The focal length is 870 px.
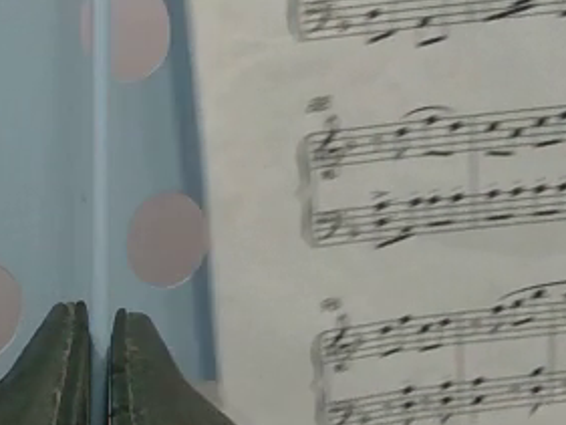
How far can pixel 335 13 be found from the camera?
18.8cm

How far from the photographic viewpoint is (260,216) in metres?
0.188

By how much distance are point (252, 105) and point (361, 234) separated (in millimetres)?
39

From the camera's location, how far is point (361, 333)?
0.204 metres

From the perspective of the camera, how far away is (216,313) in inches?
7.27

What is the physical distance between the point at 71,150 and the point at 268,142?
4.5 centimetres

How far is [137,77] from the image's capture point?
168 millimetres

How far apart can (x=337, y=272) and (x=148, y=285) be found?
4.5 cm

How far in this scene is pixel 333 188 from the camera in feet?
0.641

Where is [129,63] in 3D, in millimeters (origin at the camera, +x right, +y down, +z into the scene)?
(-30, -29, 167)

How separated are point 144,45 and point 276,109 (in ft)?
0.109

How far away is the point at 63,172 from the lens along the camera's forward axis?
0.160m

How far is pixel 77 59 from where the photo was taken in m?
0.158

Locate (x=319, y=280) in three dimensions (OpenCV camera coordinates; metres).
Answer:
(0.007, 0.015, 0.197)

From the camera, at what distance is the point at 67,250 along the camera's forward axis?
0.536ft

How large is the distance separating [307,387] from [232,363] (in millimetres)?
21

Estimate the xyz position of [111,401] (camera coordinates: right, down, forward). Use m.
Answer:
(-0.020, 0.022, 0.099)
